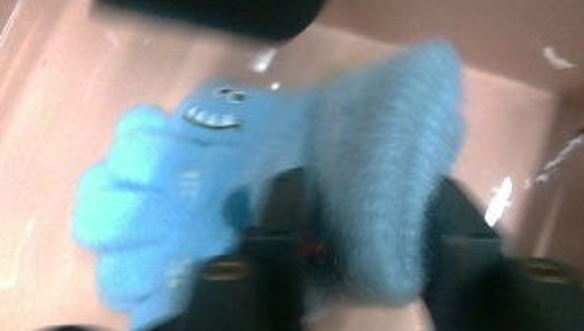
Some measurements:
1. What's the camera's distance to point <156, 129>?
144 mm
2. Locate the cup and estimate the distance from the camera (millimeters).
I don't see any cup in this image.
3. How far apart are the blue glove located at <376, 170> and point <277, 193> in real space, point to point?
22 mm
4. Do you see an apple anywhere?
No
